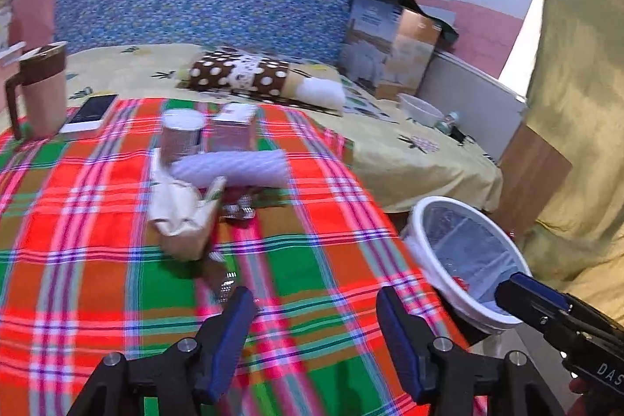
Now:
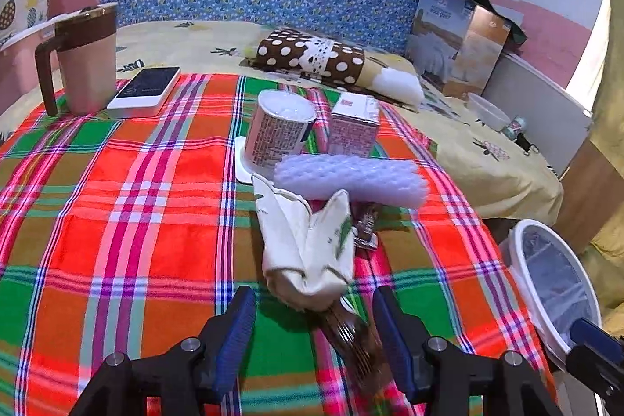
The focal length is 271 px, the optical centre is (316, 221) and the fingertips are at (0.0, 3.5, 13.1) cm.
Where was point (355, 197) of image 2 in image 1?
[230, 181]
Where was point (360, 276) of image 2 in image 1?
[235, 241]
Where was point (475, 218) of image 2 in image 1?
[363, 196]
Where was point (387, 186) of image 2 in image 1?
[253, 170]
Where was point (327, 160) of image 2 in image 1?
[210, 156]
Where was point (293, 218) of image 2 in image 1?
[182, 199]
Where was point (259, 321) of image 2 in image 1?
[156, 271]
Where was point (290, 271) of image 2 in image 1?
[160, 222]
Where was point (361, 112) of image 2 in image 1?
[238, 117]
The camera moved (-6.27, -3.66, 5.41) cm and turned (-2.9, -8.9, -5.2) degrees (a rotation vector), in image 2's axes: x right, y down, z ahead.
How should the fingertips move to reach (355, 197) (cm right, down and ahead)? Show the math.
Same point in image 1: (230, 181)
Lens distortion: small
Without the rotation = (230, 181) rotated by (2.9, 8.9, 5.2) degrees = (278, 163)
Shift in x = 278 - 355 = -77 px
Pixels from centre = 278 - 316 = -38 px
Depth = (focal length * move right - pixels from centre * move ahead) / shift = (271 * (-6.27) - (-38) * 5.41) / (-77) = (-1699.17 - (-205.58)) / (-77) = -1493.59 / (-77) = 19.4 cm
Right of the camera = (x - centre x) * depth / focal length = (355 - 316) * 19.4 / 271 = 2.8 cm
Down from the camera = (y - centre y) * depth / focal length = (197 - 221) * 19.4 / 271 = -1.7 cm
From the fingertips = (right, down, depth) - fingertips = (2.8, -1.7, 19.4) - (0.0, 3.5, 13.1) = (2.8, -5.2, 6.3) cm
Between the fingers? no
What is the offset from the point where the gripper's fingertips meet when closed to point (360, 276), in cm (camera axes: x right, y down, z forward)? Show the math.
Same point in image 1: (235, 241)
Lens distortion: small
Without the rotation = (235, 241) rotated by (2.9, 8.9, 5.2) degrees = (278, 222)
Shift in x = 278 - 360 = -82 px
Pixels from centre = 278 - 316 = -38 px
Depth = (focal length * move right - pixels from centre * move ahead) / shift = (271 * (-6.27) - (-38) * 5.41) / (-82) = (-1699.17 - (-205.58)) / (-82) = -1493.59 / (-82) = 18.2 cm
Right of the camera ~ 3.1 cm
Down from the camera ~ 3.8 cm
From the fingertips = (right, down, depth) - fingertips = (3.1, 3.8, 18.2) - (0.0, 3.5, 13.1) = (3.1, 0.3, 5.1) cm
Between the fingers? no
